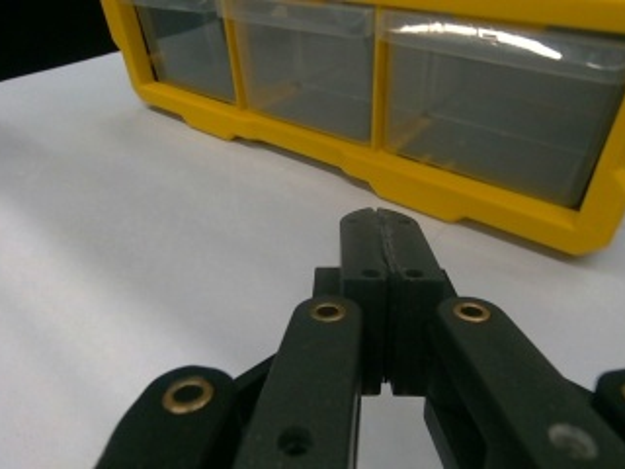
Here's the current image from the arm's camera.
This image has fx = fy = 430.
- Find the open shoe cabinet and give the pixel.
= not in frame
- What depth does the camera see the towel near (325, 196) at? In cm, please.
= not in this picture
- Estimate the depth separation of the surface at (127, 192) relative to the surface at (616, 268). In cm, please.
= 8.6
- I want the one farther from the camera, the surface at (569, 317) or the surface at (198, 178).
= surface at (198, 178)
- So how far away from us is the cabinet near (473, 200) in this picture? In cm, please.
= 22.0
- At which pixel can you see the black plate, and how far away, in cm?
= not in the image
